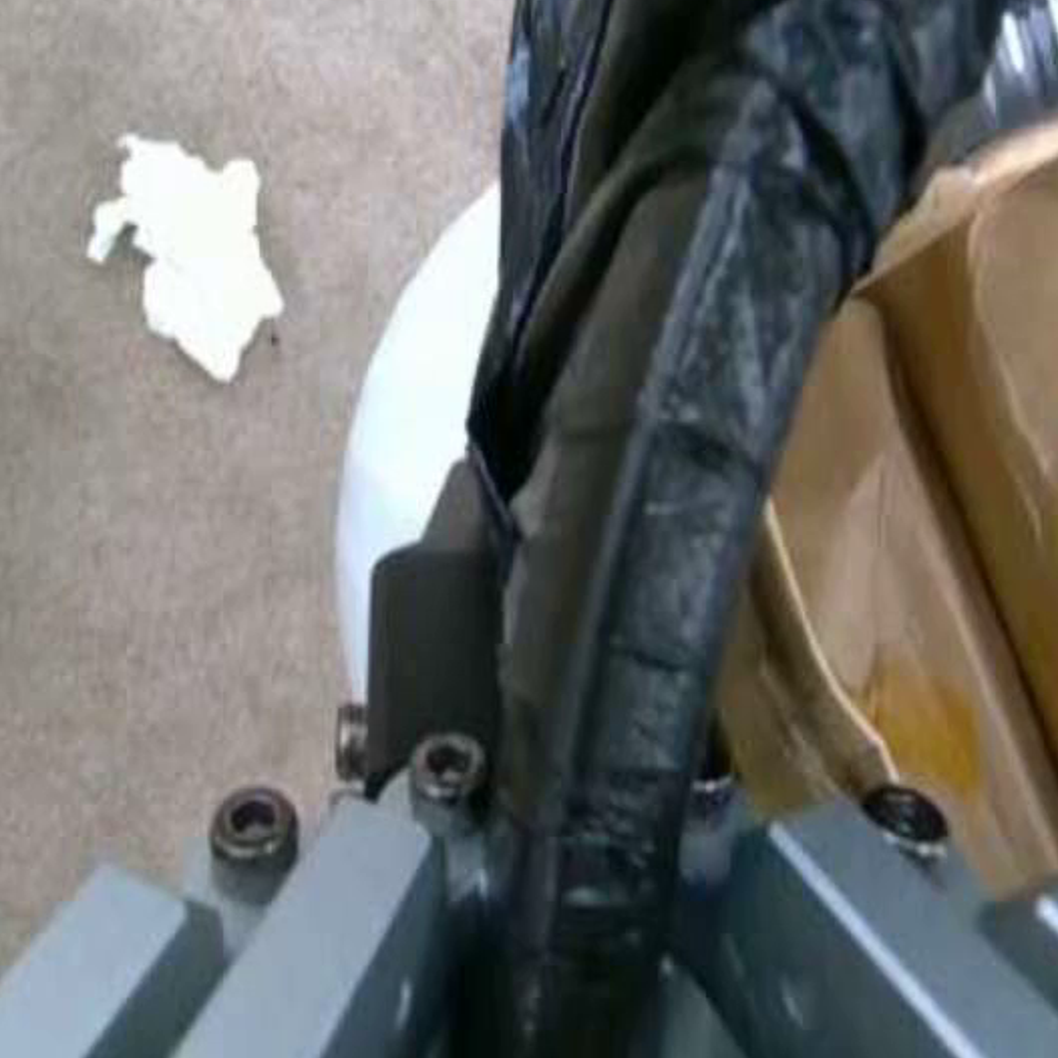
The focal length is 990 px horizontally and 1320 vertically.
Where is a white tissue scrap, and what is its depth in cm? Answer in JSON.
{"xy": [212, 292], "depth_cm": 54.2}
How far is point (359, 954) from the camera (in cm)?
7.2
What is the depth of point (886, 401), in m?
0.15
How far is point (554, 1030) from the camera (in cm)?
7.7
